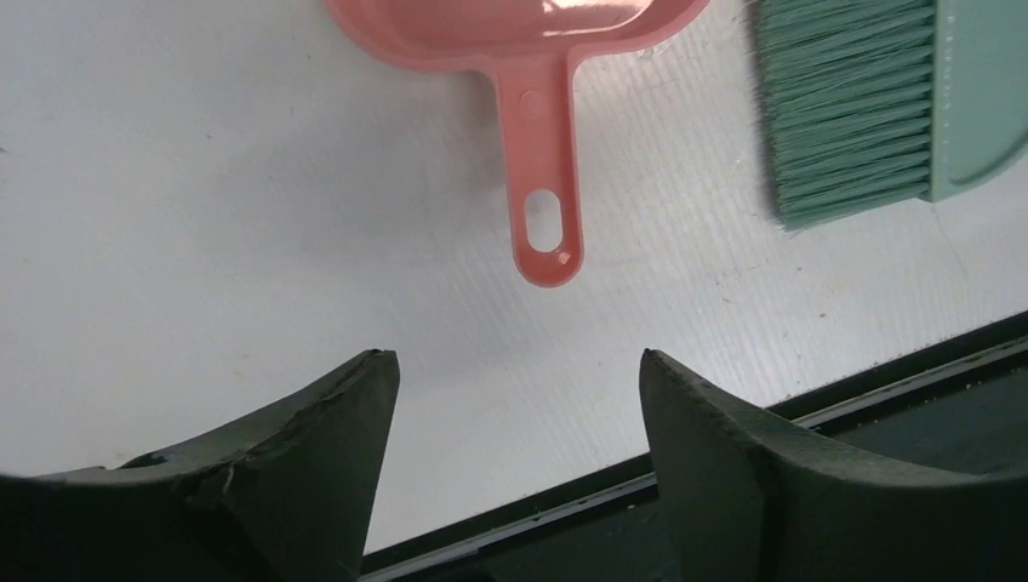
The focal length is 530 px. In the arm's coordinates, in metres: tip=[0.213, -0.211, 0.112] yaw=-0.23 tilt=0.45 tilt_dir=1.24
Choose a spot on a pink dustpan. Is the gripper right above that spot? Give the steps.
Pink dustpan: pixel (590, 27)
Spot straight below the gripper: (507, 246)
Gap right in the picture ~ 0.033 m
Gap up in the picture ~ 0.089 m
Picture right, in the arm's axes = (cos(yaw), sin(yaw)) = (cos(-0.23), sin(-0.23)) = (0.974, -0.228)
Picture up, in the arm's axes = (-sin(yaw), cos(yaw)) = (0.228, 0.974)
Move = gap right * picture right + gap up * picture up = 0.033 * (0.974, -0.228) + 0.089 * (0.228, 0.974) = (0.052, 0.079) m
Target = tip + move = (0.213, -0.211) + (0.052, 0.079) = (0.265, -0.132) m
Length of the move = sqrt(0.052**2 + 0.079**2) = 0.095 m
Lined up (within 0.02 m)? 0.095 >= 0.02, so no
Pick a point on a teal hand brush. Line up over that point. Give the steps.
Teal hand brush: pixel (894, 90)
Spot straight below the gripper: (507, 246)
Gap right in the picture ~ 0.158 m
Gap up in the picture ~ 0.068 m
Picture right, in the arm's axes = (cos(yaw), sin(yaw)) = (cos(-0.23), sin(-0.23)) = (0.974, -0.228)
Picture up, in the arm's axes = (-sin(yaw), cos(yaw)) = (0.228, 0.974)
Move = gap right * picture right + gap up * picture up = 0.158 * (0.974, -0.228) + 0.068 * (0.228, 0.974) = (0.169, 0.030) m
Target = tip + move = (0.213, -0.211) + (0.169, 0.030) = (0.382, -0.181) m
Length of the move = sqrt(0.169**2 + 0.030**2) = 0.172 m
Already lined up (within 0.02 m)? 0.172 >= 0.02, so no
